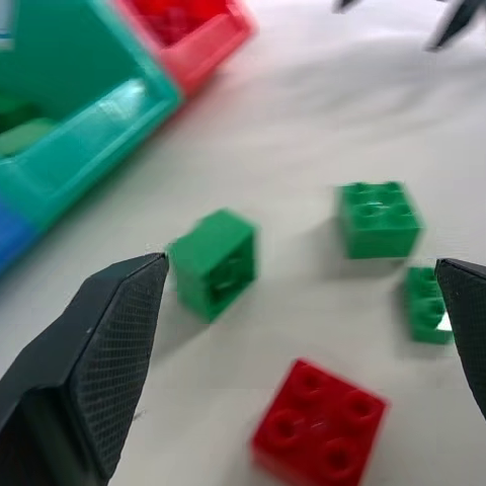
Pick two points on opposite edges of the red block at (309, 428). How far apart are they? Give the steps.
Physical size: about 3.1 cm
Edges: (268, 407), (369, 458)
Size in the image = sqrt((369 - 268)^2 + (458 - 407)^2) = 113 px
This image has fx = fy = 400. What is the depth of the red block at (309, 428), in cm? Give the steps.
Distance from the camera = focal length * physical size / size in the image = 400 * 3.1 / 113 = 11.0 cm
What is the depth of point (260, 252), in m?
0.19
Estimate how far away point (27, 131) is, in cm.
22.0
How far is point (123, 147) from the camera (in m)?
0.20
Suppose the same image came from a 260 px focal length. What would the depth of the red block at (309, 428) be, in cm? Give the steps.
Distance from the camera = focal length * physical size / size in the image = 260 * 3.1 / 113 = 7.1 cm
